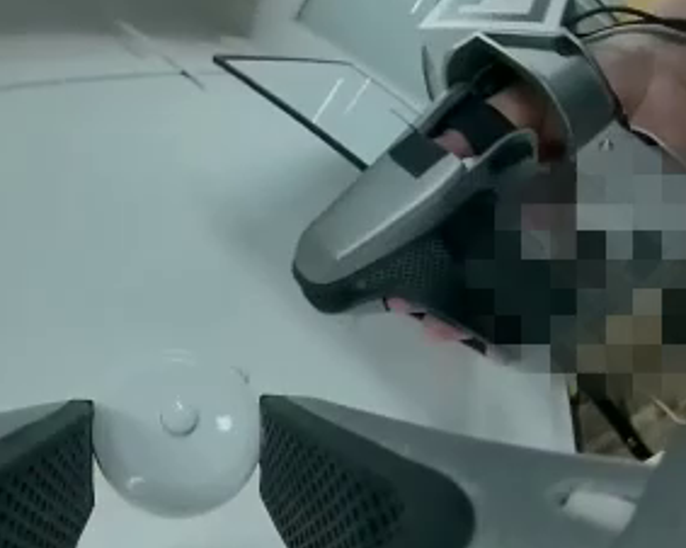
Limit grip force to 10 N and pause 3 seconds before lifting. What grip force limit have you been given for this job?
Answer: 10 N
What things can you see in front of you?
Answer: A round white lidded object, another gripper, a dark-edged clear panel and a white table
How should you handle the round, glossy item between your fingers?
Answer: Grip it gently and evenly from both sides so its smooth surface doesn't slip.
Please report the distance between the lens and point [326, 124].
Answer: The depth of point [326, 124] is 877 millimetres.
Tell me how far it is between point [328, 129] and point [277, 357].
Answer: Between point [328, 129] and point [277, 357], the distance is 537 millimetres.
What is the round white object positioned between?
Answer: Your two gripper fingers
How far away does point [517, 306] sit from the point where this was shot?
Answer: Along the camera's viewing axis, point [517, 306] is 175 millimetres out.
